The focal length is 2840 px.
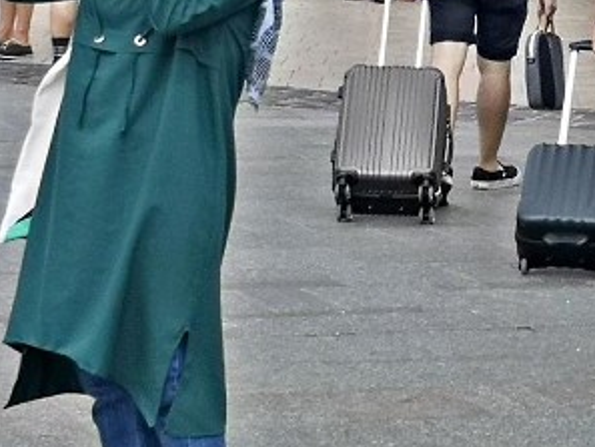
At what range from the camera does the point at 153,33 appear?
5.38 m

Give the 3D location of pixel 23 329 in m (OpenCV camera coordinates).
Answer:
(-0.52, 0.20, 5.41)

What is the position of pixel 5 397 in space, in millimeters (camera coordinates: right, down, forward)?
(-759, 452, 7416)

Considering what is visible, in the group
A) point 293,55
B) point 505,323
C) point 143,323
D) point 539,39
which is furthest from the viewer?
point 293,55

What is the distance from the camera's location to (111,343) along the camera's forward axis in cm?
533

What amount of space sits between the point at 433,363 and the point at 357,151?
8.54 feet

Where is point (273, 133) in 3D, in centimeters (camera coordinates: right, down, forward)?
(-11, -41, 1288)

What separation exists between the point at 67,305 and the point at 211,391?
1.05ft

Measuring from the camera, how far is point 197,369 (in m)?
5.40

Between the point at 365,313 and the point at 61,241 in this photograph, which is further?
the point at 365,313

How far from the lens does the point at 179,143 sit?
212 inches

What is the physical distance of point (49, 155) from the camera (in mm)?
5539

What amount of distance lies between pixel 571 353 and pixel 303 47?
8508 millimetres

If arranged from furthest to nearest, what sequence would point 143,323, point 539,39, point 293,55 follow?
point 293,55
point 539,39
point 143,323

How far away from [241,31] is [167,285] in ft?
1.73

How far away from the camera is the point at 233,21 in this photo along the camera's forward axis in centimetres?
548

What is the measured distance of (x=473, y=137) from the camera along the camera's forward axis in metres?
13.0

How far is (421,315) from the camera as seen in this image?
28.7 ft

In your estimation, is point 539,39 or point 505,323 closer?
point 505,323

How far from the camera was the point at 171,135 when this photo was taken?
5.38m

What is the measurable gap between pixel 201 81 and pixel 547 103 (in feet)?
17.9

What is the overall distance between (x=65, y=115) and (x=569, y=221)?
394cm
